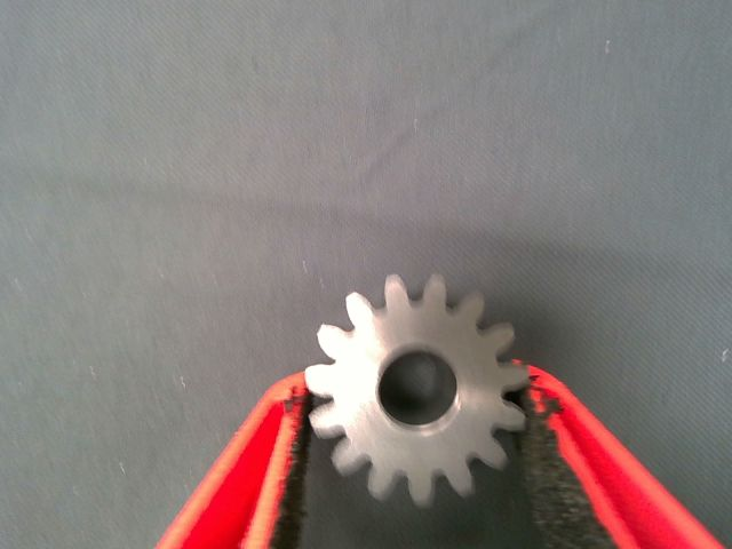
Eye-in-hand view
What's the depth of the point at (184, 132) in this frame? Answer in cm. Leave out the unit. 11.0
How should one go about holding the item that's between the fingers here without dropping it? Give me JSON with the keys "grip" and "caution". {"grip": "Hold it evenly from opposite sides, keeping it level", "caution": "The contact is on the toothed rim, so watch for slipping or turning and avoid knocking the teeth"}
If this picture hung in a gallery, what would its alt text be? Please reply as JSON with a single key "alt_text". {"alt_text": "A silver metal gear with a round central hole, held between two red and black gripper fingers above a grey surface"}
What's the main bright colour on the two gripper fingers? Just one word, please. Red
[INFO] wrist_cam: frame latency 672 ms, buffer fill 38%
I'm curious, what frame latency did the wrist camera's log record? The log recorded a frame latency of 672 ms.
